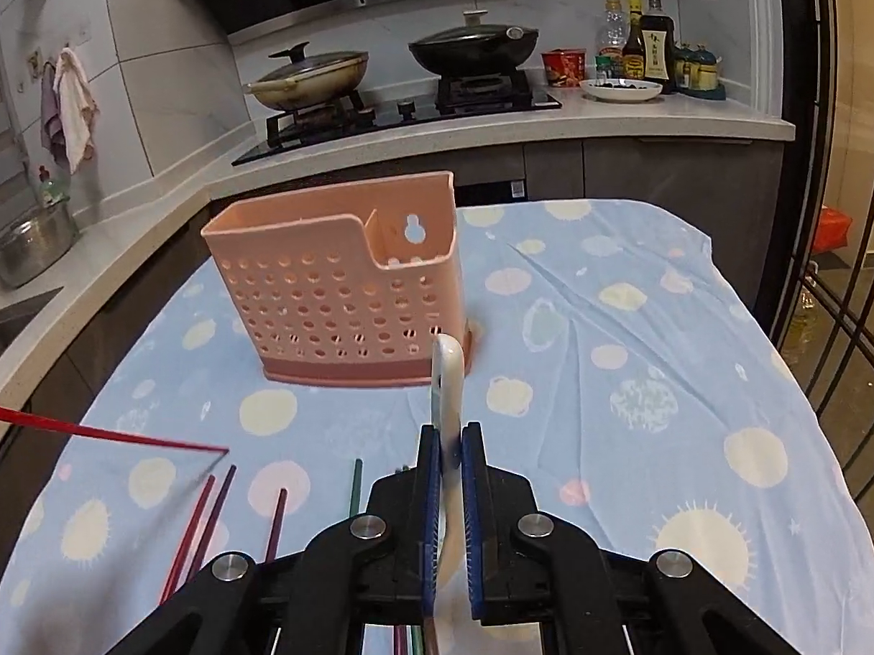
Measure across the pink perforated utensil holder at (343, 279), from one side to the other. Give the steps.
True size ≈ 15.9 cm
Edges: (325, 186), (348, 386)
Size in the image = √((348 - 325)² + (386 - 186)²) = 201 px
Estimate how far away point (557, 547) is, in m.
0.067
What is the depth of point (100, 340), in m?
0.537
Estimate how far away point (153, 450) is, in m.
0.313
